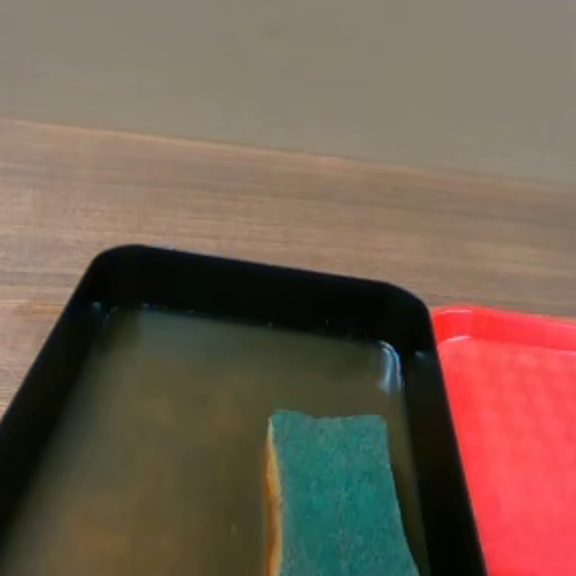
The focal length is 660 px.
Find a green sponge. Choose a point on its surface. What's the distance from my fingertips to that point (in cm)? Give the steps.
Where the fingertips would meet: at (301, 459), depth: about 9.5 cm
Green sponge: at (337, 540), depth: about 24.1 cm
Ahead = object depth - fingertip depth = 24.1 - 9.5 = 14.6 cm
Right of the fingertips: about 1.2 cm
Down from the fingertips: about 8.2 cm
Straight-line distance = sqrt(ahead^2 + right^2 + down^2) = sqrt(14.6^2 + 1.2^2 + 8.2^2) = 16.8 cm
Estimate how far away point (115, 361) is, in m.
0.342
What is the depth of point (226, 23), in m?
0.562
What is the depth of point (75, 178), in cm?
51.0
